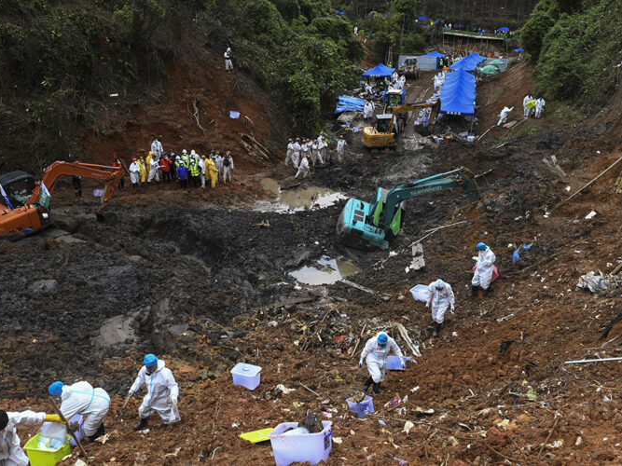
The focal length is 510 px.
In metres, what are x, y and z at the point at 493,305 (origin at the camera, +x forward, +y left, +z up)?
(10.42, -3.64, -1.44)

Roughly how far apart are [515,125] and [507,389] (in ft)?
70.0

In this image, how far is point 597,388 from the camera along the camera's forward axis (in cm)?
648

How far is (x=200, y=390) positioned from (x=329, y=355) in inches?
104

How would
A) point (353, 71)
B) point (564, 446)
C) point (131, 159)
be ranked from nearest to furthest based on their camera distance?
point (564, 446) < point (131, 159) < point (353, 71)

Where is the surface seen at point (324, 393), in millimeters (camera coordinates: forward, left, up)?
(8002, -213, -2514)

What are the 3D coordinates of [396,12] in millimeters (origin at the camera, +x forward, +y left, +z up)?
(51858, -8571, 22155)

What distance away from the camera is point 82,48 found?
20298 millimetres

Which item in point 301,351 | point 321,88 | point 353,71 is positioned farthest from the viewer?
point 353,71

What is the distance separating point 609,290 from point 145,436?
779cm

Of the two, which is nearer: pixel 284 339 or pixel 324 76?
pixel 284 339

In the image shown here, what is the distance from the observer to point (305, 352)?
9517 millimetres

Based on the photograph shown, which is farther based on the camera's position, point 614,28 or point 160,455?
point 614,28

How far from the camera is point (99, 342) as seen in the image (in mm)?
10122

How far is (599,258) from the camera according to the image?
1025cm

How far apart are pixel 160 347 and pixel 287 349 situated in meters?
2.55

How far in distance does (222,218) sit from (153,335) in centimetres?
644

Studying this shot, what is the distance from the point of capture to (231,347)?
9570 millimetres

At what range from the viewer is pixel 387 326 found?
1026cm

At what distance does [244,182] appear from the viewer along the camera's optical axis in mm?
20629

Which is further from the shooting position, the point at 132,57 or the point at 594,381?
the point at 132,57

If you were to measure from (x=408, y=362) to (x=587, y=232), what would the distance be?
5473 mm

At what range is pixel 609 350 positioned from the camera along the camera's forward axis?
718 cm
